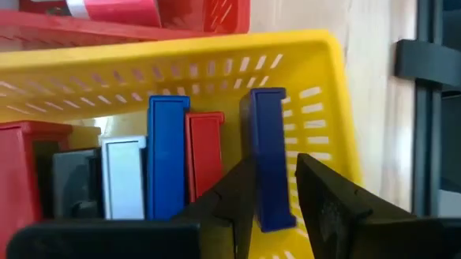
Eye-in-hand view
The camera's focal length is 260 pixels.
Is the red slotted basket seen at (204, 1) located left of the jaws in this frame? Return a boolean.
true

With the yellow tray seen at (67, 85) as the goal, is the required motion of the red slotted basket seen at (204, 1) to the left or to the right in the image?
left

which vertical way in the frame should the gripper move to stay clear of the red slotted basket seen at (204, 1)?
down

Is the red slotted basket seen at (204, 1) a place that the yellow tray seen at (67, 85) reaches by moving closer to the camera or farther from the camera?
farther

